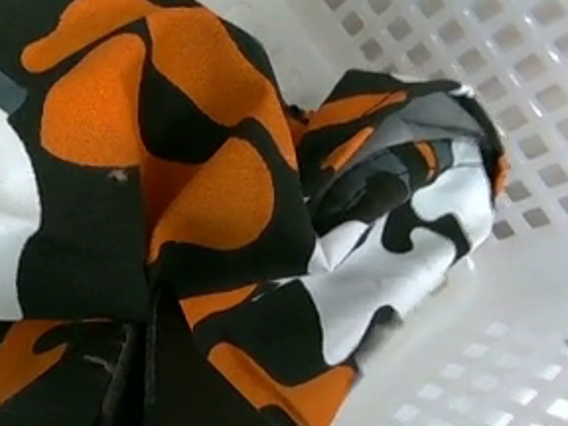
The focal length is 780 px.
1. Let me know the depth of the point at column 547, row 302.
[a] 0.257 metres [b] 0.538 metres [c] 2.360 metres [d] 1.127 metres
[a]
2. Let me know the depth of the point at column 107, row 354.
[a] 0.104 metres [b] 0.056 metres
[a]
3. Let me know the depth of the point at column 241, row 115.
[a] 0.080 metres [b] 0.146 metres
[b]
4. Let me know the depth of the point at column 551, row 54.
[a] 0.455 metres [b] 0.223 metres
[b]
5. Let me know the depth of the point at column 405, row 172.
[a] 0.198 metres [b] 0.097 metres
[a]
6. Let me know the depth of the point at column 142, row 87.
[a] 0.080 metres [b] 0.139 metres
[b]
